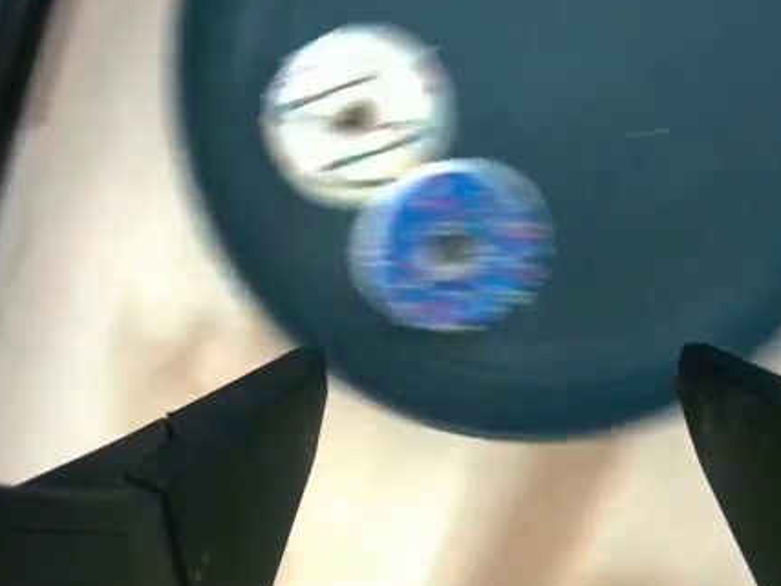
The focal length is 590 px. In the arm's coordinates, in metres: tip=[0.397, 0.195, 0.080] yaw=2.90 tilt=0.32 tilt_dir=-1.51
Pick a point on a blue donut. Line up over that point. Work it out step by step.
Blue donut: pixel (452, 238)
Where the gripper would land: (512, 329)
Gap right in the picture ≈ -0.015 m
Gap up in the picture ≈ 0.026 m
Picture right, in the arm's axes = (cos(yaw), sin(yaw)) = (cos(2.90), sin(2.90)) = (-0.971, 0.239)
Picture up, in the arm's axes = (-sin(yaw), cos(yaw)) = (-0.239, -0.971)
Move = gap right × picture right + gap up × picture up = -0.015 × (-0.971, 0.239) + 0.026 × (-0.239, -0.971) = (0.008, -0.029) m
Target = tip + move = (0.397, 0.195) + (0.008, -0.029) = (0.405, 0.166) m
Distance to move = √(0.008² + (-0.029)²) = 0.030 m
Lined up to begin with (within 0.02 m)? 0.030 ≥ 0.02, so no
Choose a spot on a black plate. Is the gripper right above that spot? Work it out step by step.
Black plate: pixel (666, 63)
Where the gripper would land: (512, 329)
Gap right in the picture ≈ 0.043 m
Gap up in the picture ≈ 0.073 m
Picture right, in the arm's axes = (cos(yaw), sin(yaw)) = (cos(2.90), sin(2.90)) = (-0.971, 0.239)
Picture up, in the arm's axes = (-sin(yaw), cos(yaw)) = (-0.239, -0.971)
Move = gap right × picture right + gap up × picture up = 0.043 × (-0.971, 0.239) + 0.073 × (-0.239, -0.971) = (-0.059, -0.061) m
Target = tip + move = (0.397, 0.195) + (-0.059, -0.061) = (0.338, 0.134) m
Distance to move = √((-0.059)² + (-0.061)²) = 0.085 m
Lined up (within 0.02 m)? 0.085 ≥ 0.02, so no
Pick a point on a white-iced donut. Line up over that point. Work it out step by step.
White-iced donut: pixel (359, 99)
Where the gripper would land: (512, 329)
Gap right in the picture ≈ -0.038 m
Gap up in the picture ≈ 0.062 m
Picture right, in the arm's axes = (cos(yaw), sin(yaw)) = (cos(2.90), sin(2.90)) = (-0.971, 0.239)
Picture up, in the arm's axes = (-sin(yaw), cos(yaw)) = (-0.239, -0.971)
Move = gap right × picture right + gap up × picture up = -0.038 × (-0.971, 0.239) + 0.062 × (-0.239, -0.971) = (0.022, -0.069) m
Target = tip + move = (0.397, 0.195) + (0.022, -0.069) = (0.419, 0.126) m
Distance to move = √(0.022² + (-0.069)²) = 0.072 m
Lined up to begin with (within 0.02 m)? 0.072 ≥ 0.02, so no
